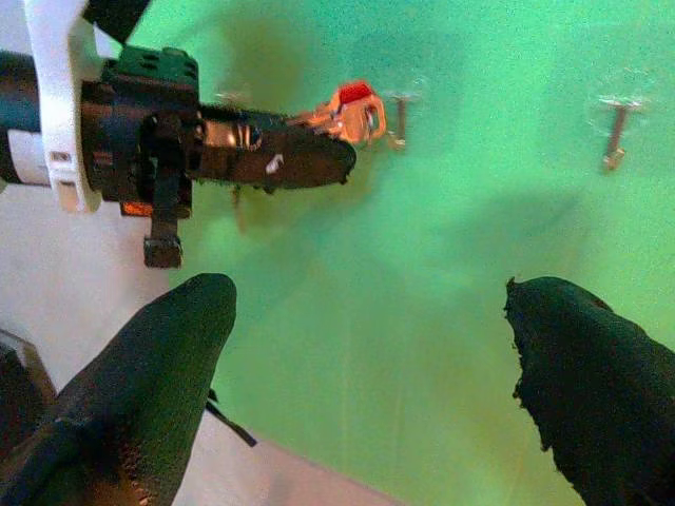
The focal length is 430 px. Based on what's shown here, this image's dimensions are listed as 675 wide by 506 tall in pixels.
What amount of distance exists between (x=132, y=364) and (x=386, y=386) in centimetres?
22.0

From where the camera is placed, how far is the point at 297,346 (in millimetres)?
287

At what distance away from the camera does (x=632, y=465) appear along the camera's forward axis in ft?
0.198

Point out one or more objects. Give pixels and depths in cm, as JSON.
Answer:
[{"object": "keys", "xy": [354, 112], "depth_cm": 17.2}]

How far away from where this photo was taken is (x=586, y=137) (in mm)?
159

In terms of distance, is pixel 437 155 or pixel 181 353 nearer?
pixel 181 353

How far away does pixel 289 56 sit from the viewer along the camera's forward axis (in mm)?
201

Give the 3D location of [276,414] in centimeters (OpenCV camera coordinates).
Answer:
(-4.8, 13.1, 33.6)

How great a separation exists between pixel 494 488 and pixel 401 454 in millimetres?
60

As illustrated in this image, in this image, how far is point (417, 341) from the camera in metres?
0.239

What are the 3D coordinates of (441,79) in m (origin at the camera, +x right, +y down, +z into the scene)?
(0.043, -0.069, 0.175)

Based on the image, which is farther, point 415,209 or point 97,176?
point 415,209

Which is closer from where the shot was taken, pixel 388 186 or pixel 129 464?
pixel 129 464

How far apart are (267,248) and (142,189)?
0.111 metres

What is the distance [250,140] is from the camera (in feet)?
0.517

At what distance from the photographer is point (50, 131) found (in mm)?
134

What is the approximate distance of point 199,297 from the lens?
0.086m

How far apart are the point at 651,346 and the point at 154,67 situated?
0.158 meters
